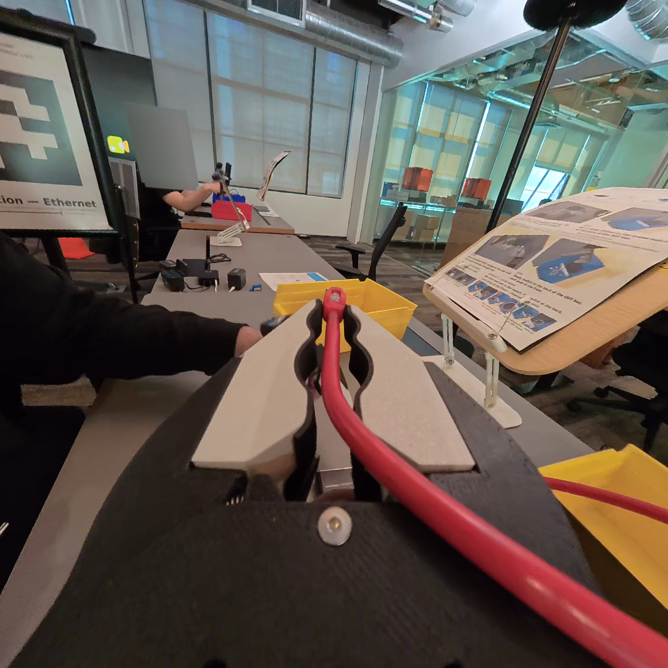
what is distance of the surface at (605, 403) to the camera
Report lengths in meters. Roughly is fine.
1.6
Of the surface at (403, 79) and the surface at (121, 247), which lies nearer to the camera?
surface at (121, 247)
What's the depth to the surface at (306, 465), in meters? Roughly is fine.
0.4
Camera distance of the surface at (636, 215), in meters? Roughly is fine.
0.4
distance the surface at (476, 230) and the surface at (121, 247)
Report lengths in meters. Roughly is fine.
3.4
